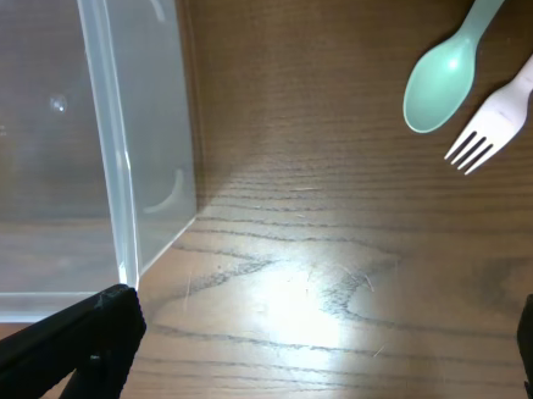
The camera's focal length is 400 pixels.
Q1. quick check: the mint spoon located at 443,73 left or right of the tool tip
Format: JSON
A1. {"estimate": "right"}

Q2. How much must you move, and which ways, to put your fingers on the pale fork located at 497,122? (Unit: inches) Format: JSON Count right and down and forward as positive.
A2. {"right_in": 3.8, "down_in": -0.3, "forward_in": 5.7}

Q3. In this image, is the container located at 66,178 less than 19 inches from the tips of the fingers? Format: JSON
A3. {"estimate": true}

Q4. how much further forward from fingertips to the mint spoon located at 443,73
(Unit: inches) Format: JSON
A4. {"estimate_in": 6.1}

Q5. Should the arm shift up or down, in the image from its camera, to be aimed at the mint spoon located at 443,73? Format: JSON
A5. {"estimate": "up"}

